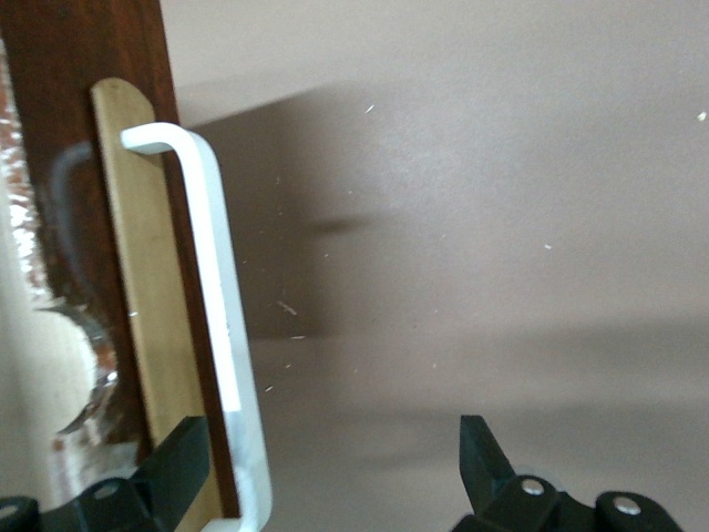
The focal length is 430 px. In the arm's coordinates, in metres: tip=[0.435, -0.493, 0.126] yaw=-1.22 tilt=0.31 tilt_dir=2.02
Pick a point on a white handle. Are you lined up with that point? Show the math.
White handle: pixel (158, 137)
Spot straight below the gripper: (404, 338)
Error right in the picture ≈ -0.060 m
Error up in the picture ≈ 0.112 m
Picture right, in the arm's axes = (cos(yaw), sin(yaw)) = (cos(-1.22), sin(-1.22)) = (0.344, -0.939)
Picture up, in the arm's axes = (-sin(yaw), cos(yaw)) = (0.939, 0.344)
Move = error right × picture right + error up × picture up = -0.060 × (0.344, -0.939) + 0.112 × (0.939, 0.344) = (0.085, 0.095) m
Goal = tip + move = (0.435, -0.493) + (0.085, 0.095) = (0.520, -0.398) m
Distance to move = √(0.085² + 0.095²) = 0.127 m
Lined up (within 0.02 m)? 0.127 ≥ 0.02, so no
